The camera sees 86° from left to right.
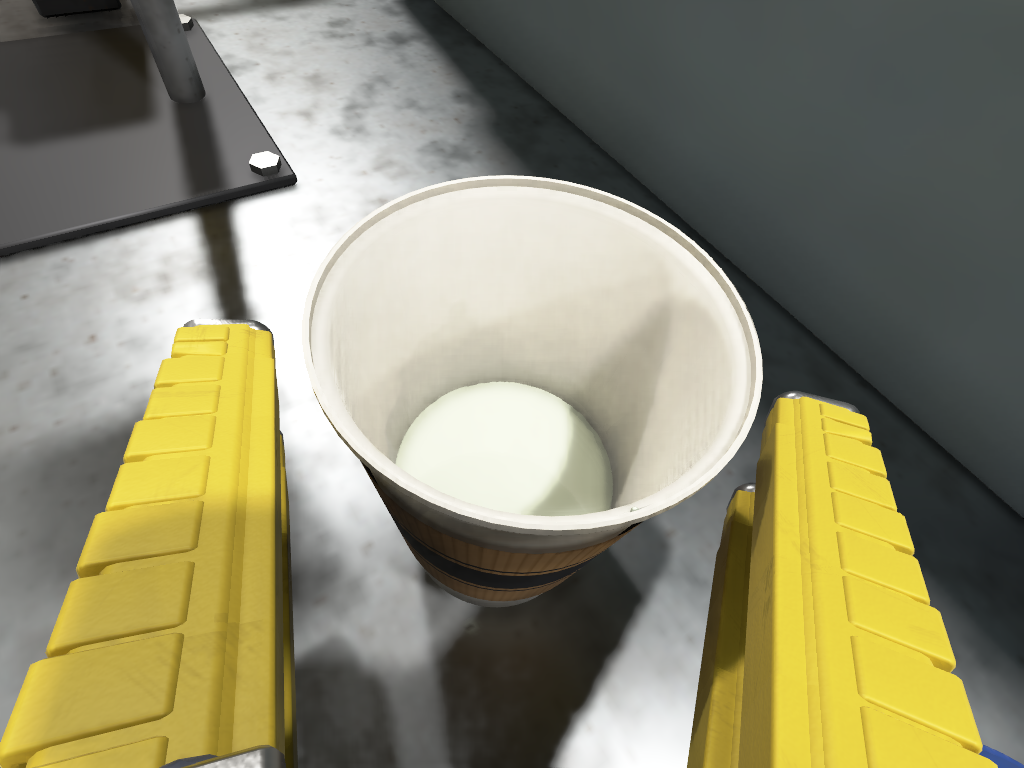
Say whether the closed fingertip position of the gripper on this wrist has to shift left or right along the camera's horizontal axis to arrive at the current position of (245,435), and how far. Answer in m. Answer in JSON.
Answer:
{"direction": "left", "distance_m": 0.048}

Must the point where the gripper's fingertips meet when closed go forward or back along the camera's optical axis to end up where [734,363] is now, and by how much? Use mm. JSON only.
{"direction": "back", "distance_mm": 35}

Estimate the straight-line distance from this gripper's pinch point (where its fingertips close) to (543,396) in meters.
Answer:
0.038

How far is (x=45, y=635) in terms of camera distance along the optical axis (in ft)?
0.541

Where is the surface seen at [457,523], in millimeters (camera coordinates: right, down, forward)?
(-10, 25, 97)

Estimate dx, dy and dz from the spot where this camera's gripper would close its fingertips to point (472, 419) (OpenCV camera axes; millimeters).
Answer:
(-14, 0, 29)

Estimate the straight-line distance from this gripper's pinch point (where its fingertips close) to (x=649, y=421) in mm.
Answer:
36

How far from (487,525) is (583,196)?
0.291ft

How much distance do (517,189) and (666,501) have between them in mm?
86

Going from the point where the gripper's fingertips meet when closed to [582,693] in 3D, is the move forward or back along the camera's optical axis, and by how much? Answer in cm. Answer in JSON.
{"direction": "forward", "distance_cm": 2.4}

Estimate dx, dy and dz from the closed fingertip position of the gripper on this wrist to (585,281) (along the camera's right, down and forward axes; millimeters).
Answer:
(18, -39, 4)

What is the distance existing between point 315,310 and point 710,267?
3.37 inches

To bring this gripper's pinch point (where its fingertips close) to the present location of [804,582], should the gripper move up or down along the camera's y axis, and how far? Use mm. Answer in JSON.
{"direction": "down", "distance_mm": 19}

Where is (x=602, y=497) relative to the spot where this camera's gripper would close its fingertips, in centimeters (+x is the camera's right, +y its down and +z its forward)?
(2.5, 2.3, 1.7)

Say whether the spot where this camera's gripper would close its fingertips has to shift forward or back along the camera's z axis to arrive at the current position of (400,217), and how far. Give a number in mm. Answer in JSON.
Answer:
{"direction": "back", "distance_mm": 20}

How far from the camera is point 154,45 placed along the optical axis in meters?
0.297

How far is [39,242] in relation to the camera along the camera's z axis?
251mm

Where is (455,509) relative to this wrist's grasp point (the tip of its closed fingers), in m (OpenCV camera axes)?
(-0.010, 0.008, -0.063)

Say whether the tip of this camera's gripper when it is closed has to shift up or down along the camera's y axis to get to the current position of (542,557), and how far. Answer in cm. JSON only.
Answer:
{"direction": "down", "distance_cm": 2.3}

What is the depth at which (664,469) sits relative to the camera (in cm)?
12.8
